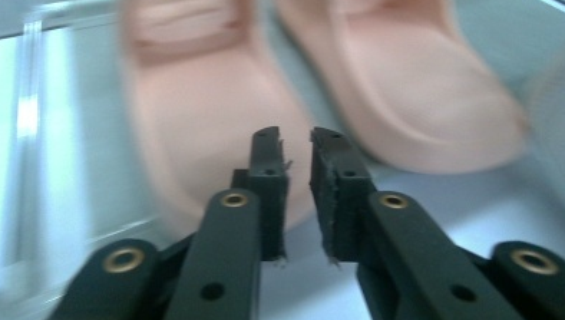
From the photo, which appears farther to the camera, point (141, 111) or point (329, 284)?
point (141, 111)

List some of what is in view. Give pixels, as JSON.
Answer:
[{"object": "slippers", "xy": [208, 134]}]

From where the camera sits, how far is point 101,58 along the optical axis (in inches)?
9.19

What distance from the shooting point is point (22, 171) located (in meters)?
0.169

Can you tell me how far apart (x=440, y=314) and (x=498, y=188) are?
16.4 centimetres

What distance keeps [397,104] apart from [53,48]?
0.860 feet

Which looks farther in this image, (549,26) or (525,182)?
(549,26)

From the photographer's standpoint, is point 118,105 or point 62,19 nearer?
point 118,105

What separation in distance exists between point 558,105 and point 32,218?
250 mm

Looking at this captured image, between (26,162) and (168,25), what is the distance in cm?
13.0

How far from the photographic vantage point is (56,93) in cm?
20.9

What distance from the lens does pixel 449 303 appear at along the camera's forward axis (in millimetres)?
49

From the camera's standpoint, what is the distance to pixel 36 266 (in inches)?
5.46

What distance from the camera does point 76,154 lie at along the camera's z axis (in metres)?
0.179

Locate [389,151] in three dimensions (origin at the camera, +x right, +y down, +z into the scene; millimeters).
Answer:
(58, -5, 172)

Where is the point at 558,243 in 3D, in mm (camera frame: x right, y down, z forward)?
(140, 42, 159)

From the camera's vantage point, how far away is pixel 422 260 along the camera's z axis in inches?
2.30

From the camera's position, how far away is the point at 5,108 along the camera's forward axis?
0.200 meters
